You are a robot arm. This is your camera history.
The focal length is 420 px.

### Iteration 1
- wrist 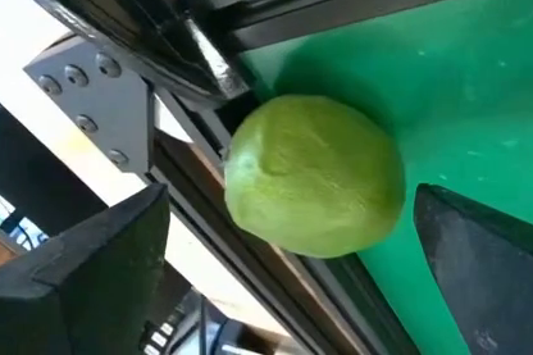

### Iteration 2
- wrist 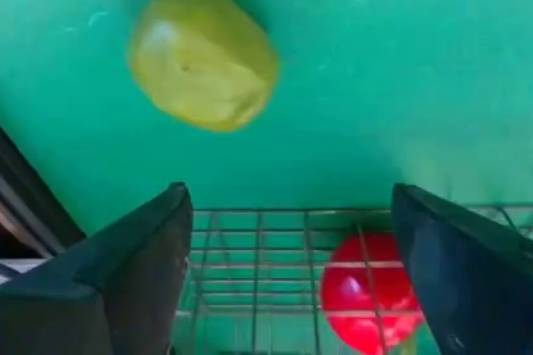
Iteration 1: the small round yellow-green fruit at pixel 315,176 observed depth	103 mm
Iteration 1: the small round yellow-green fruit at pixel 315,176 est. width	49 mm
